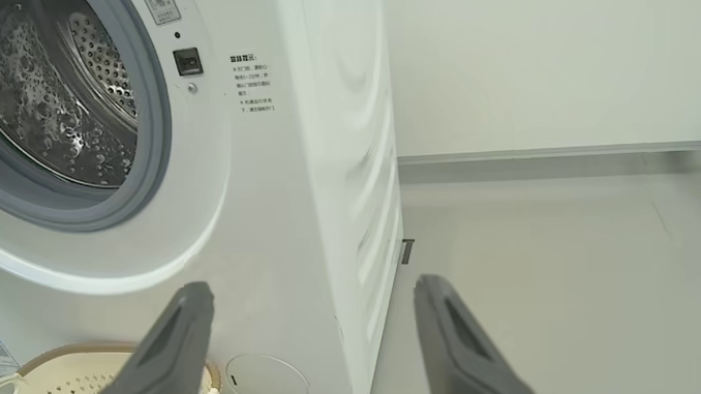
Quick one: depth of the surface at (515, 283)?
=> 846mm.
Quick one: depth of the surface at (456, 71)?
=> 1037mm.
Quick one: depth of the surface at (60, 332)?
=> 648mm.
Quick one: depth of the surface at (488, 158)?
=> 1119mm.
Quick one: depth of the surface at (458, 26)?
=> 995mm.
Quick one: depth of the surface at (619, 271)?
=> 842mm.
